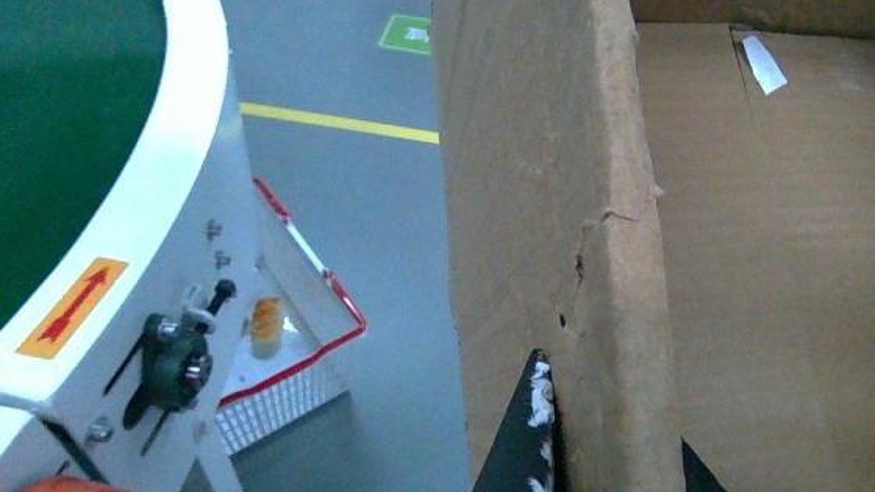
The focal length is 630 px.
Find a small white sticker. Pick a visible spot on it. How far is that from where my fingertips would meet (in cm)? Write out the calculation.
Where the fingertips would meet: pixel (569, 375), depth ≈ 10.0 cm
Small white sticker: pixel (766, 69), depth ≈ 31.8 cm
Forward = object depth - fingertip depth = 31.8 - 10.0 = 21.8 cm
Right of the fingertips ≈ 11.8 cm
Down from the fingertips ≈ -10.5 cm
Distance = √(forward² + right² + down²) = √(21.8² + 11.8² + (-10.5)²) = 26.9 cm
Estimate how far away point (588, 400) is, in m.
0.075
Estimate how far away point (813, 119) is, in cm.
31.7
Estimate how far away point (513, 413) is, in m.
0.075
